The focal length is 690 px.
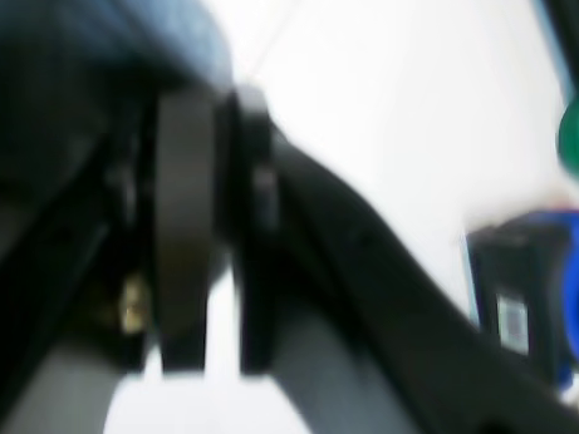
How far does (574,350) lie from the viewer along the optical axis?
0.352 metres

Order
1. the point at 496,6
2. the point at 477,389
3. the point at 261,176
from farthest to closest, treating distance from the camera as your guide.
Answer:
the point at 496,6 → the point at 261,176 → the point at 477,389

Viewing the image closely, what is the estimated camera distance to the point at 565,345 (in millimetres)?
350

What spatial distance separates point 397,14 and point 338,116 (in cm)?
5.9

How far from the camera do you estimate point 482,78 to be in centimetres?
36.4

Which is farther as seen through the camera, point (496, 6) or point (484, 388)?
point (496, 6)

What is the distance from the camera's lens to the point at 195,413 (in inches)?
11.46

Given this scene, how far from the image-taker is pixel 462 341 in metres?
0.070

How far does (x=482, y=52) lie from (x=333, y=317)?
0.316m

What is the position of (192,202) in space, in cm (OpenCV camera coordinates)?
(-1.3, -0.2, 9.2)

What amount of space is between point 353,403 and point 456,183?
0.988 feet

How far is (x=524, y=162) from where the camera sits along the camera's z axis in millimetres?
389

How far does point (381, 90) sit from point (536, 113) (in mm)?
110

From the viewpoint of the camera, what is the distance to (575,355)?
0.353 meters

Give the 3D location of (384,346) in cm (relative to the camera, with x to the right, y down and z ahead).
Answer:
(0.9, 1.2, 6.8)

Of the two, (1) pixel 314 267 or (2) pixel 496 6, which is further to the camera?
(2) pixel 496 6

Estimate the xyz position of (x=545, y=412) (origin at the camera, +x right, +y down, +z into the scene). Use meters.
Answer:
(0.022, 0.017, 0.063)

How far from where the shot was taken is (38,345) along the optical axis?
6.4 cm

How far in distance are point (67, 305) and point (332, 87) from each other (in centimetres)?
25.4

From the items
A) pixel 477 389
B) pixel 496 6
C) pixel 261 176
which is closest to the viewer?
pixel 477 389

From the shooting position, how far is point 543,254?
1.125 ft
